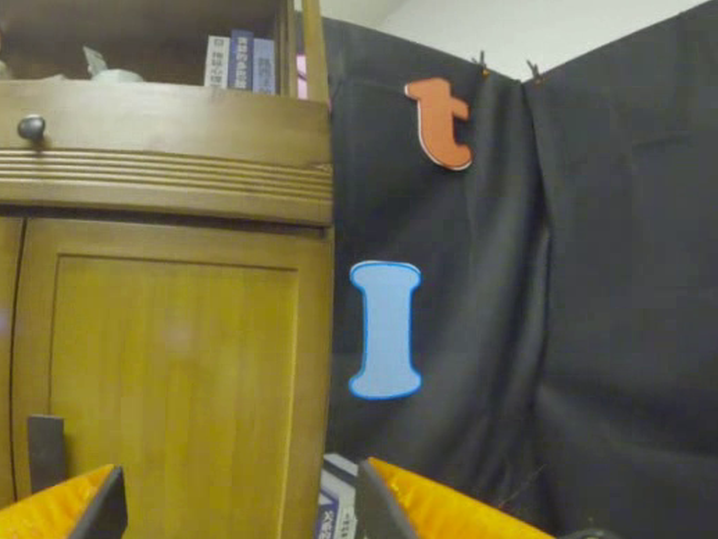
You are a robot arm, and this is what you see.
Q1. Give me the depth of the spot at pixel 17,274.
(1) 28 centimeters
(2) 53 centimeters
(3) 99 centimeters
A1. 1

Q2. Give me the depth of the spot at pixel 443,378.
(1) 62 centimeters
(2) 91 centimeters
A2. 2

Q3. Give me the depth of the spot at pixel 89,324.
(1) 48 centimeters
(2) 31 centimeters
(3) 75 centimeters
(4) 117 centimeters
A3. 2

Q4. Give me the depth of the spot at pixel 247,388.
(1) 14 centimeters
(2) 36 centimeters
(3) 22 centimeters
A4. 2

Q5. Give me the depth of the spot at pixel 461,128.
(1) 179 centimeters
(2) 42 centimeters
(3) 68 centimeters
(4) 111 centimeters
A5. 4

Q6. Give me the depth of the spot at pixel 297,486.
(1) 14 centimeters
(2) 23 centimeters
(3) 36 centimeters
A6. 3

Q7. Has the spot at pixel 482,402 got more than 230 centimeters of space between it and the camera?
(1) Yes
(2) No
A7. 2

